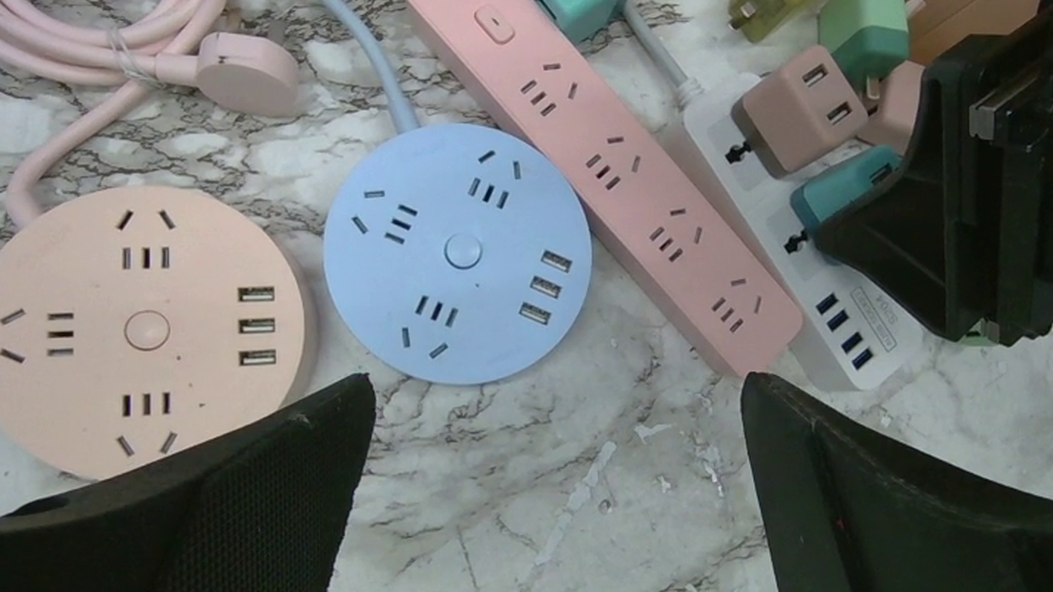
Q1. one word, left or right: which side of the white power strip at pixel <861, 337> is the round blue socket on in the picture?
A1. Left

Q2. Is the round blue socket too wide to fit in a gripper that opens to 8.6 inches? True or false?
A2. False

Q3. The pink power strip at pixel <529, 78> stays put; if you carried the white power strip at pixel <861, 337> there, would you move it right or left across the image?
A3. Left

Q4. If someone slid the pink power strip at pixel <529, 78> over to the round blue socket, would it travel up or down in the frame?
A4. Down

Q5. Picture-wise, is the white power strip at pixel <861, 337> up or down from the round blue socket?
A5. Down

